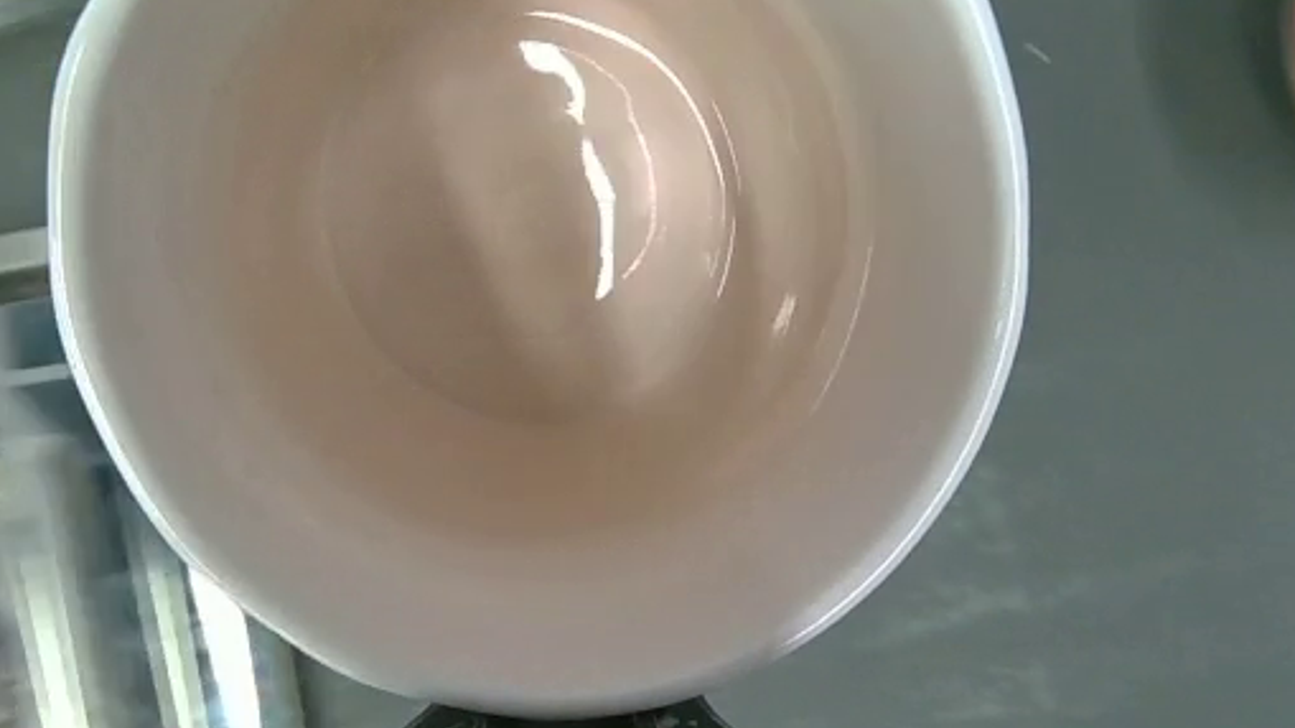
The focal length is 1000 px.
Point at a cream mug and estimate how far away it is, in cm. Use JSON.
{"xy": [479, 464], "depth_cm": 14.1}
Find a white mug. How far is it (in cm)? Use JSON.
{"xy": [253, 418], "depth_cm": 11.1}
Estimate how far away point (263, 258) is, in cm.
12.2
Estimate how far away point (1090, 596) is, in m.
0.29
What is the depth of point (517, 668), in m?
0.10
